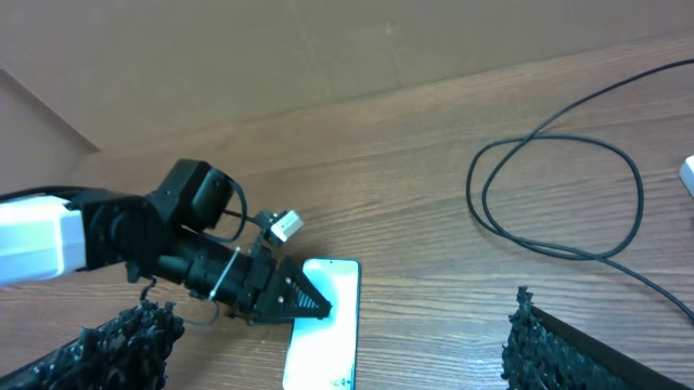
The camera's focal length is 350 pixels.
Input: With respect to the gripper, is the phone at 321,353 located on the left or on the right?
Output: Easy: left.
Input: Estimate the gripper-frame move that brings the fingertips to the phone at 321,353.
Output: Go 2.7cm left, 26.2cm down and 21.7cm forward.
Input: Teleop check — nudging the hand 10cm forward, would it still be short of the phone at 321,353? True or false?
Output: True.
